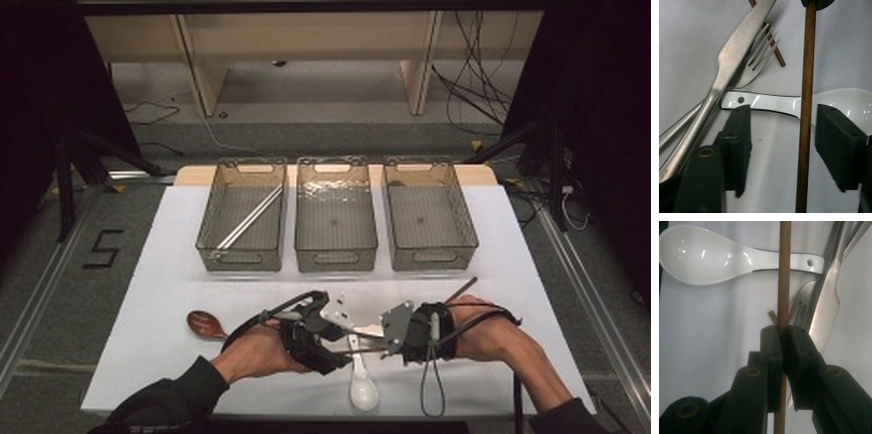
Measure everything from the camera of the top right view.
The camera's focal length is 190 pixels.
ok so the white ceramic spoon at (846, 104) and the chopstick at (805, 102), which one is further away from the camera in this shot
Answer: white ceramic spoon
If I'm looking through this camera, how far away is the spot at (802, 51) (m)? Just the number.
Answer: 0.187
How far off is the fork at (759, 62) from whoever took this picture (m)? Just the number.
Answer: 0.181
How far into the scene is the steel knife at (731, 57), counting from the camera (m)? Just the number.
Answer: 0.169
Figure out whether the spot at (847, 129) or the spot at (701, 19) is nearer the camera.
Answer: spot at (847, 129)
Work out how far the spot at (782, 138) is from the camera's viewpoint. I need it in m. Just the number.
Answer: 0.166
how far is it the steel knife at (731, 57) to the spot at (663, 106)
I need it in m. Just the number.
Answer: 0.075
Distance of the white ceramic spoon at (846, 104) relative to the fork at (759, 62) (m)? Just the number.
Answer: 0.086
